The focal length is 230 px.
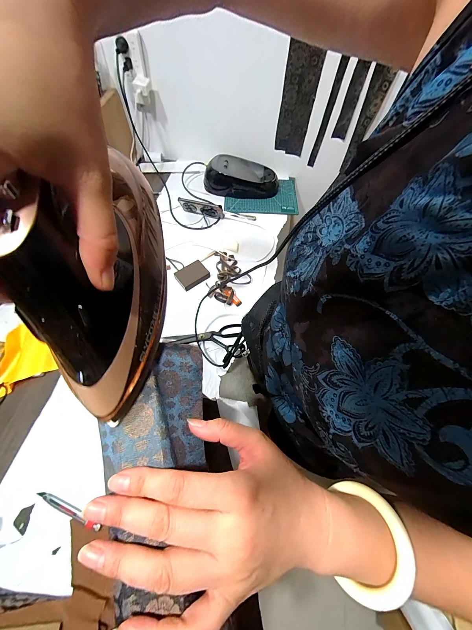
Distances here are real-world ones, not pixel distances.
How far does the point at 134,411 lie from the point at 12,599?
57.6 centimetres

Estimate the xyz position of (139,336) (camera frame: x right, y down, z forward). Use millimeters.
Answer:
(-73, 16, 179)

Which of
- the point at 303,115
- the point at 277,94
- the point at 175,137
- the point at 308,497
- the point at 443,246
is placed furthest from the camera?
the point at 277,94

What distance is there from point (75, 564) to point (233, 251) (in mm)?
854

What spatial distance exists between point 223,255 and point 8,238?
0.745 metres

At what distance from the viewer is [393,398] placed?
0.493 feet

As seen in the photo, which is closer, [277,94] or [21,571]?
[21,571]

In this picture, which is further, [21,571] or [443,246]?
[21,571]

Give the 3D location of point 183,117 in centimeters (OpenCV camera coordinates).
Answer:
(-22.9, -86.7, 103.0)

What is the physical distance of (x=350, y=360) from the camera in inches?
7.10

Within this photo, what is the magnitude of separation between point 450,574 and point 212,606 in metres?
0.200

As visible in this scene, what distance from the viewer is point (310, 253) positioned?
0.221 metres

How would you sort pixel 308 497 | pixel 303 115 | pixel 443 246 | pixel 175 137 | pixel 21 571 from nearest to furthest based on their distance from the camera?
pixel 443 246, pixel 308 497, pixel 21 571, pixel 303 115, pixel 175 137

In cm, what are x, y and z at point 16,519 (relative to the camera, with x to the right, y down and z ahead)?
(-45.5, 42.3, 48.4)

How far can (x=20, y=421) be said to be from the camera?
22.10 inches

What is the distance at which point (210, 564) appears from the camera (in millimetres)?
137

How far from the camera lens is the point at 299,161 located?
0.988 meters

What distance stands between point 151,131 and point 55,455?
1182mm

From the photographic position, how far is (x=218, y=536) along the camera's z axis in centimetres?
13.9

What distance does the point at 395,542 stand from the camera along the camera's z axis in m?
0.183

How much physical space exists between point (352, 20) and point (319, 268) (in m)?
0.179

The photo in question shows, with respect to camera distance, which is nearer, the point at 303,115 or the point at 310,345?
the point at 310,345

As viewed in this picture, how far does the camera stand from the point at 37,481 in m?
0.509
